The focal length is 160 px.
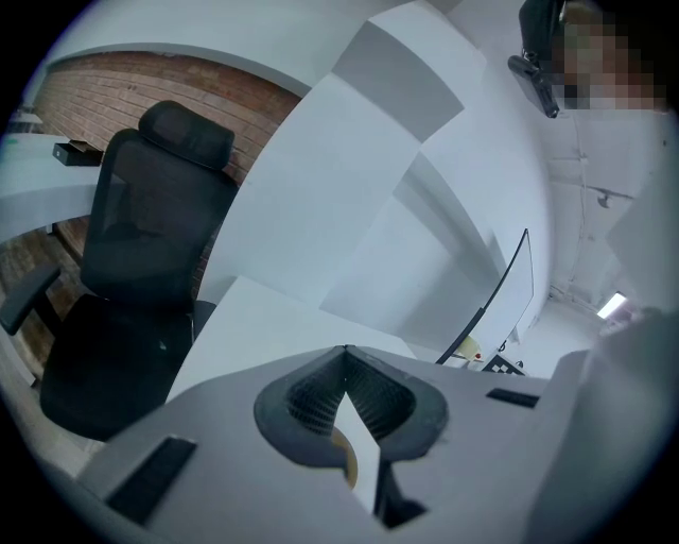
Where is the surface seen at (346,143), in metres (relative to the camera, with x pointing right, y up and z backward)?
(0.012, 0.382, -0.418)

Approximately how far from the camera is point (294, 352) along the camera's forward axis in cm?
33.0

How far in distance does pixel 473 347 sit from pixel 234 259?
3.865 ft

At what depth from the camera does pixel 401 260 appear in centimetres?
82.6

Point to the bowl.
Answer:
[351,465]

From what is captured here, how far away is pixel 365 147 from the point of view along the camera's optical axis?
0.433 metres

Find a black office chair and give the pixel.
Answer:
[139, 267]

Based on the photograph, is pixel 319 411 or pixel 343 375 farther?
pixel 343 375

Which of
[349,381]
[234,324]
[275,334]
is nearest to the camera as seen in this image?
[349,381]

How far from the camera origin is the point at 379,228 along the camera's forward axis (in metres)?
0.731

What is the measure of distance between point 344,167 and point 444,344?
1.628 meters

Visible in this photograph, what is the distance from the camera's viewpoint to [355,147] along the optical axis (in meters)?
0.427

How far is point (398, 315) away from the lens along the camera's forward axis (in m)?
0.965

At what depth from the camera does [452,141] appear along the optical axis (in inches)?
19.97

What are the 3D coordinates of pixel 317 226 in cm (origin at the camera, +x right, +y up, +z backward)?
(-7.7, 13.1, -48.6)

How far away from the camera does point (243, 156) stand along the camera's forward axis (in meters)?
0.503

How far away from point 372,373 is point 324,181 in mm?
492

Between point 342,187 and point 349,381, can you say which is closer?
point 349,381

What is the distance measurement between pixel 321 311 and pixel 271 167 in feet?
1.655
